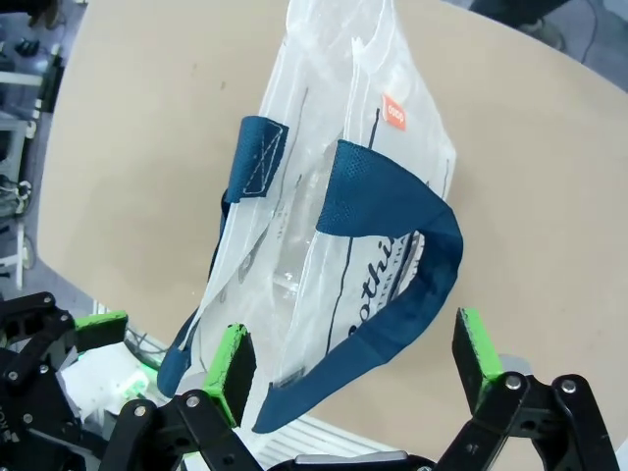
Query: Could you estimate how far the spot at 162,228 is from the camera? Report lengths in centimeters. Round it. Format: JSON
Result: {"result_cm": 48}
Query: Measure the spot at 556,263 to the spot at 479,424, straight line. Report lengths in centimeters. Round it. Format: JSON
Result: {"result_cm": 41}
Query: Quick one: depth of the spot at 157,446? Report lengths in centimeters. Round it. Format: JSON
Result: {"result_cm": 8}
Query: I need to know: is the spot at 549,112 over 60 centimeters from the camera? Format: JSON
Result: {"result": false}
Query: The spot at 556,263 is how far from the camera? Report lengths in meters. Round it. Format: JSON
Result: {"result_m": 0.38}
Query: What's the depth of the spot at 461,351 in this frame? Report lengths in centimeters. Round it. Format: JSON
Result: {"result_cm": 12}
